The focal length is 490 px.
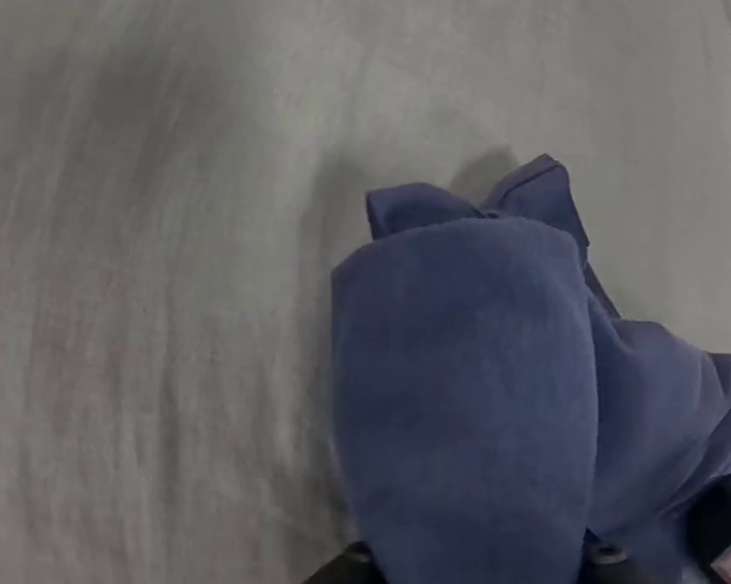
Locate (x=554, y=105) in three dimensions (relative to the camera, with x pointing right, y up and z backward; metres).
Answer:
(0.069, 0.073, -0.171)

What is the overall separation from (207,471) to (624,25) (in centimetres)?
28.1

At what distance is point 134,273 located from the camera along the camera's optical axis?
0.09m

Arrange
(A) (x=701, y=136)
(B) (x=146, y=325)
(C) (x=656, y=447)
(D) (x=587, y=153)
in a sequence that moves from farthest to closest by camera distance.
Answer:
1. (A) (x=701, y=136)
2. (D) (x=587, y=153)
3. (C) (x=656, y=447)
4. (B) (x=146, y=325)

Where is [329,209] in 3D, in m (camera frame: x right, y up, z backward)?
(-0.009, 0.019, -0.114)

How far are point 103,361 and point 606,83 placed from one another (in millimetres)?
224

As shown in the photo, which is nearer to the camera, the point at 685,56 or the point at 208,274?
the point at 208,274

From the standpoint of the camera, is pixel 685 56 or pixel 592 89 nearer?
pixel 592 89

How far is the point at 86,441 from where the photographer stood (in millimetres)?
80

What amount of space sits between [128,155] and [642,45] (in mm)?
275

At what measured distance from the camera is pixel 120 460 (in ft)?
0.27

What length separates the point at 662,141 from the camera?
22.7 centimetres

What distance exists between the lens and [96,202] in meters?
0.09

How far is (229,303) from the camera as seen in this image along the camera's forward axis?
9.9cm

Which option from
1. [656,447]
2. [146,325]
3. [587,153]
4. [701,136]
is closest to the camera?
[146,325]

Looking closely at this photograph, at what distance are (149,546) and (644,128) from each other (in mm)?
261

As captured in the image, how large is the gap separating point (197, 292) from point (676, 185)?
0.819ft

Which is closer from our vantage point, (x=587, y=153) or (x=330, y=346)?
(x=330, y=346)

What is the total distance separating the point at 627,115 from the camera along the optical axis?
0.21 metres

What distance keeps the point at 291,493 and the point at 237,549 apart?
0.056 feet

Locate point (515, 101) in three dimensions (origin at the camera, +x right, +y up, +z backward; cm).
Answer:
(4.9, 6.7, -15.7)

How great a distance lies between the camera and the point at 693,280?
8.95 inches

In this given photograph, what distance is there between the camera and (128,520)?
3.20 inches
